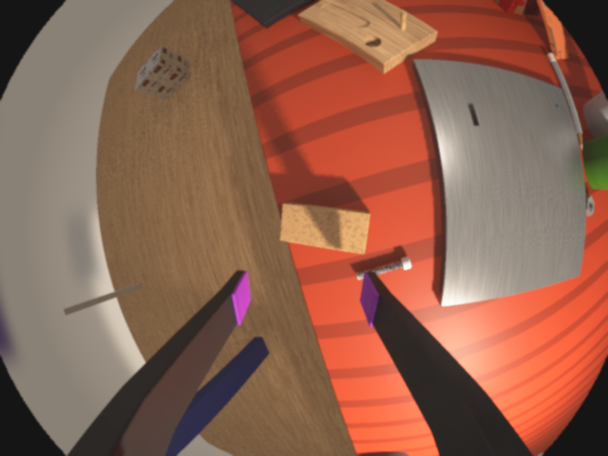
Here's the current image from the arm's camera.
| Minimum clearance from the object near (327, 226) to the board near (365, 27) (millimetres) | 121 mm |
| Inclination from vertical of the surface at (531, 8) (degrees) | 0 deg |
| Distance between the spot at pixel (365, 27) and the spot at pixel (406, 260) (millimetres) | 208 mm |
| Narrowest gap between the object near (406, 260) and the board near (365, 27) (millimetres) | 152 mm |
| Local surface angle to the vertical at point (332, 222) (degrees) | 90 deg |
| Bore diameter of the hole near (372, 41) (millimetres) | 16 mm |
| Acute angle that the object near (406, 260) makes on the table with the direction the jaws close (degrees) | 20 deg |
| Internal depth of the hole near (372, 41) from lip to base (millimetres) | 13 mm |
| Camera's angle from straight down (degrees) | 20 deg |
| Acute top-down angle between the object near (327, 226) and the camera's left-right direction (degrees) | 6 deg |
